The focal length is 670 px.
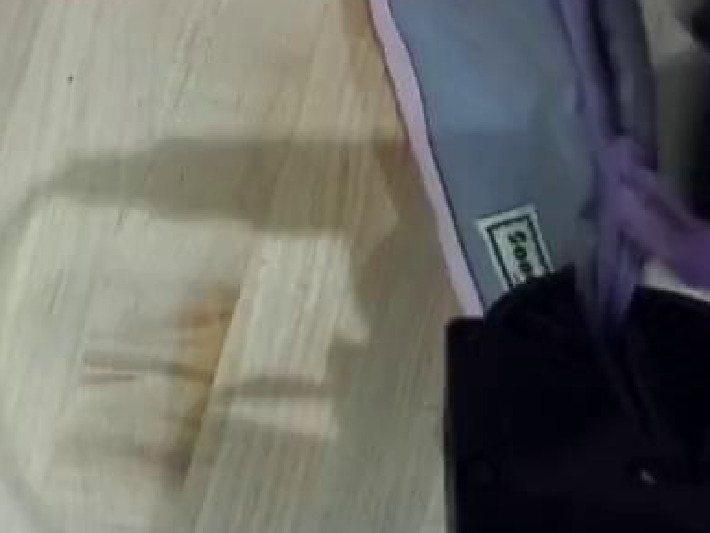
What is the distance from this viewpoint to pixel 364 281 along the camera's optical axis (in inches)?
10.26

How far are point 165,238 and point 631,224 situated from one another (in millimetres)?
167

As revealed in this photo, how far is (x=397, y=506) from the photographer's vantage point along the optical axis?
264 mm

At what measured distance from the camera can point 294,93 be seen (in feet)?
0.841

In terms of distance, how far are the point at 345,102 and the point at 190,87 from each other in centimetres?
5.6

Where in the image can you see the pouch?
[498, 118]

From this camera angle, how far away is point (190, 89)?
0.835 feet

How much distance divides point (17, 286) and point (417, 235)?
0.474 ft

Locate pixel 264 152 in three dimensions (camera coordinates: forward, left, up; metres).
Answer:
(0.257, 0.033, 0.043)

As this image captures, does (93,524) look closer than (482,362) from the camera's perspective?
No

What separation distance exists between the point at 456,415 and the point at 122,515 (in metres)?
0.174

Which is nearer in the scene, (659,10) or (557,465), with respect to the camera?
(557,465)

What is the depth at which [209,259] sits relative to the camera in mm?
257

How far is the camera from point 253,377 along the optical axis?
0.260m

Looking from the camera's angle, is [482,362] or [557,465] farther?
[482,362]

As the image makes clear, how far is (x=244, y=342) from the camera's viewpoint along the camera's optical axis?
0.849ft

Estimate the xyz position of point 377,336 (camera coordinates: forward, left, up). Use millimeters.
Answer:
(262, -9, -27)

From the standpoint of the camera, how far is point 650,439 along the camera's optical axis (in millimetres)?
119
